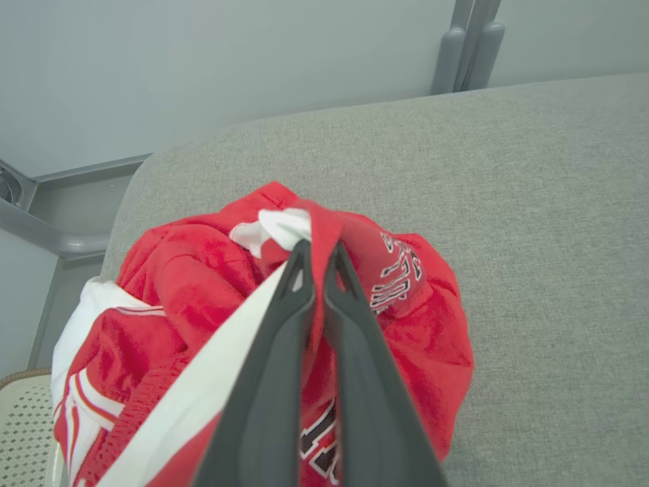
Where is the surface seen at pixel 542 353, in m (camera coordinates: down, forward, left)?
(0.072, 0.222, -0.143)

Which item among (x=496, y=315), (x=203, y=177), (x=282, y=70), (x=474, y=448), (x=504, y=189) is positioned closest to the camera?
(x=474, y=448)

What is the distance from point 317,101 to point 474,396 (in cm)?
60.3

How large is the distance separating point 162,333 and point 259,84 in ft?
1.811

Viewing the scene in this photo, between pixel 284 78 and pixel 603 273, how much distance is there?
0.569m

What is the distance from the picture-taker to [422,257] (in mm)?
231

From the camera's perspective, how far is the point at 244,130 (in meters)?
0.362

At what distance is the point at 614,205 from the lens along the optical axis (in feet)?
0.850

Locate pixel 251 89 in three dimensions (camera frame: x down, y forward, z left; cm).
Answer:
(-30.0, 62.1, 14.2)

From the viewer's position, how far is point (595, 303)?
0.756 ft

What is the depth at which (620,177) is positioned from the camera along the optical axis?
0.270 metres

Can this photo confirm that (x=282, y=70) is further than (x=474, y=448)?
Yes

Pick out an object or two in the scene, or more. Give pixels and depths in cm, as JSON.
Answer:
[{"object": "garment", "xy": [200, 284], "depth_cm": 18.2}, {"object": "pale perforated basket", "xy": [10, 433], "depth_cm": 49.6}]

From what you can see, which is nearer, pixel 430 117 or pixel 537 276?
pixel 537 276

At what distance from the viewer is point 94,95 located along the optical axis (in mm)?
588

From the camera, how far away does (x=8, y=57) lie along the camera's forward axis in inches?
19.52

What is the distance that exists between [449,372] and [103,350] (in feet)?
0.663

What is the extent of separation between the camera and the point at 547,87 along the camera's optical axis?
1.118ft
